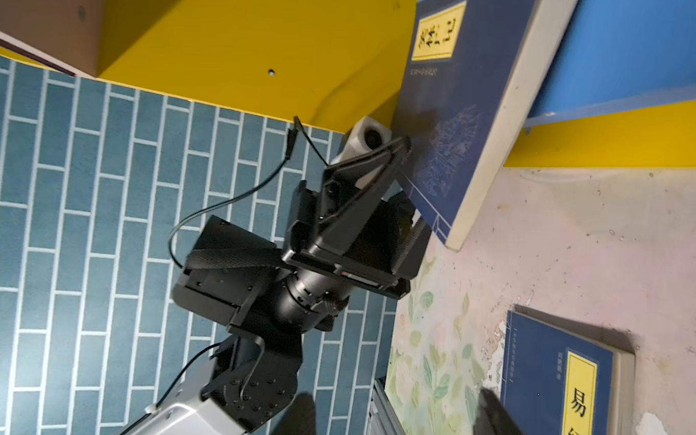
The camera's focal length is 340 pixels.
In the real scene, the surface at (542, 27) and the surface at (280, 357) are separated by 273 millimeters, point to point.
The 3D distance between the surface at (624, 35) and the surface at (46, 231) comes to 763 millimeters.
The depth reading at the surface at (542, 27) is 138 millimeters.
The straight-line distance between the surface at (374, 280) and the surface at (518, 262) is 188 millimeters.
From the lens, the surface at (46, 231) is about 608 millimeters away.
